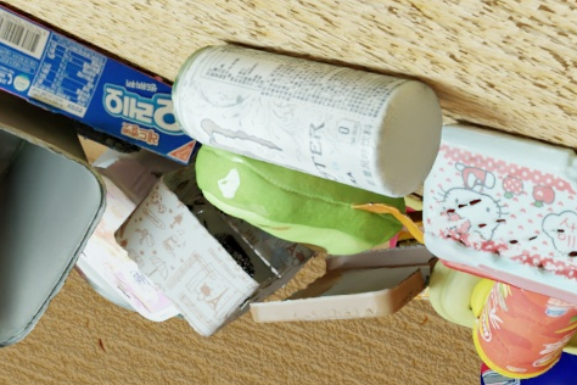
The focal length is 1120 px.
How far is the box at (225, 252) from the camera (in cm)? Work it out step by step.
Opposite edges: (149, 190), (275, 293)
Actual size ≈ 14.4 cm
Apparent size = √((275 − 149)² + (293 − 190)²) = 163 px
Distance from the camera = focal length × actual size ÷ apparent size = 1120 × 14.4 ÷ 163 = 98.9 cm
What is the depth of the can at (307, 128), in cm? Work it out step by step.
Opposite edges: (172, 84), (439, 144)
Actual size ≈ 14.4 cm
Apparent size = √((439 − 172)² + (144 − 84)²) = 274 px
Distance from the camera = focal length × actual size ÷ apparent size = 1120 × 14.4 ÷ 274 = 58.9 cm
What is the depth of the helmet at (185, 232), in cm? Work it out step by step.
Opposite edges: (95, 161), (289, 265)
Actual size ≈ 24.5 cm
Apparent size = √((289 − 95)² + (265 − 161)²) = 220 px
Distance from the camera = focal length × actual size ÷ apparent size = 1120 × 24.5 ÷ 220 = 124.7 cm
